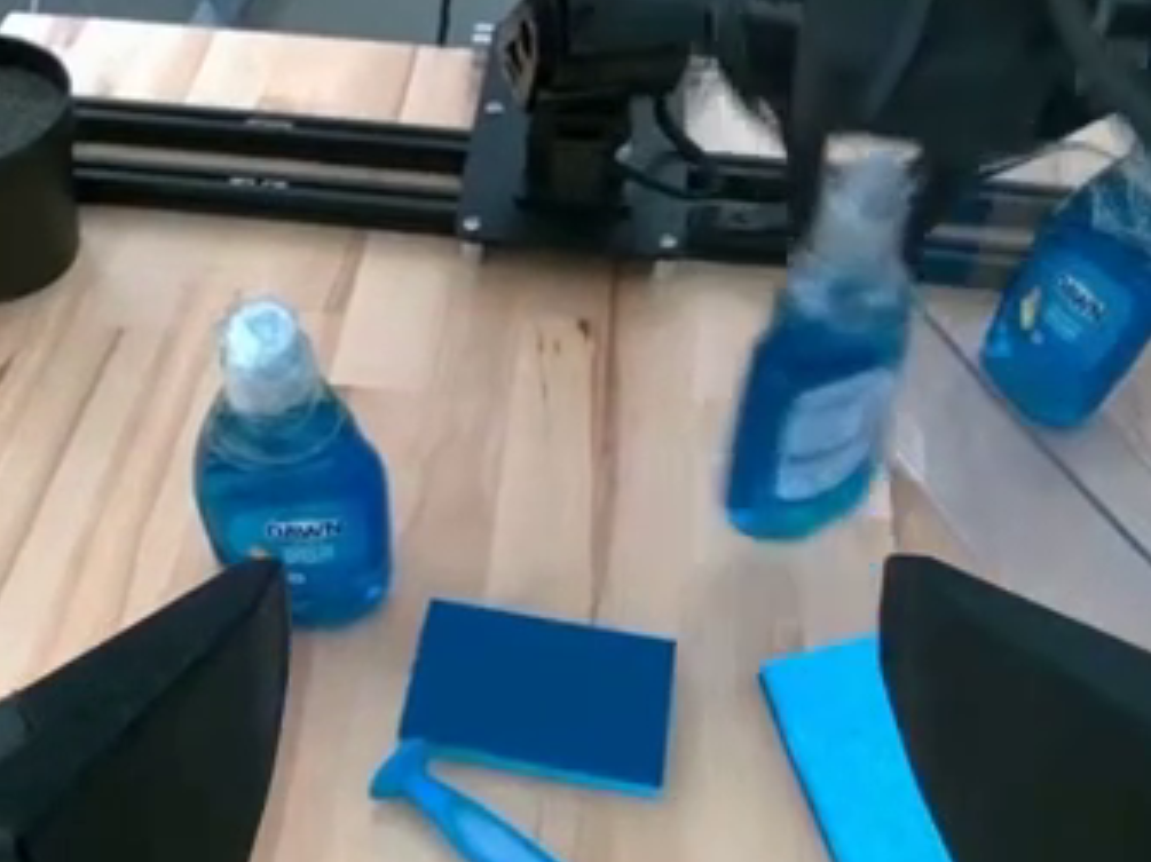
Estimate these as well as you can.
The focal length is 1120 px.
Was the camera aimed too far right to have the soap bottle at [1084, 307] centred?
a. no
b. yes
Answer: a. no
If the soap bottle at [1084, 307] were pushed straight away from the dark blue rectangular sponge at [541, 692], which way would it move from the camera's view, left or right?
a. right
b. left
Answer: a. right
